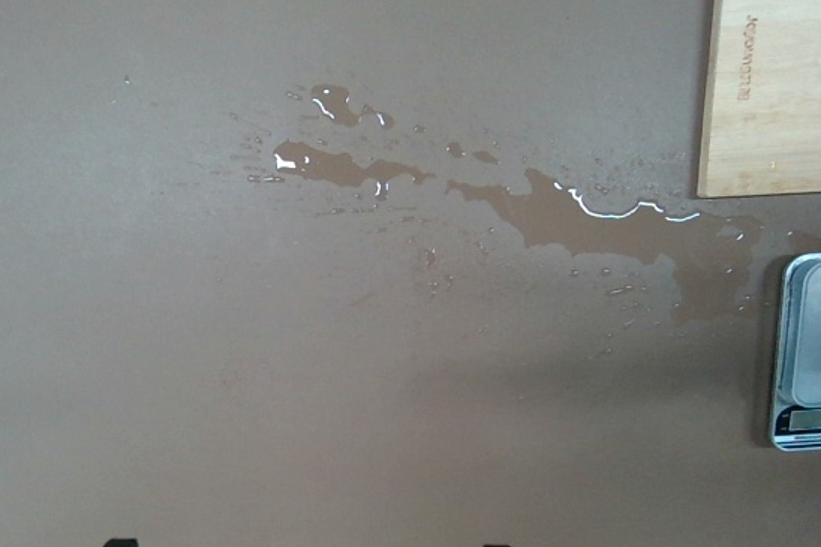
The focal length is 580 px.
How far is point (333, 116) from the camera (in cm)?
55.4
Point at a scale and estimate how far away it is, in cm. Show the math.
Position in the image: (797, 387)
Opposite edges: (796, 258), (796, 450)
Apparent size = 450 − 258 = 192 px
Actual size ≈ 20.0 cm
Distance = focal length × actual size / apparent size = 580 × 20.0 / 192 = 60.4 cm
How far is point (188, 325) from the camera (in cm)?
60.6
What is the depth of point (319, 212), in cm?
57.5
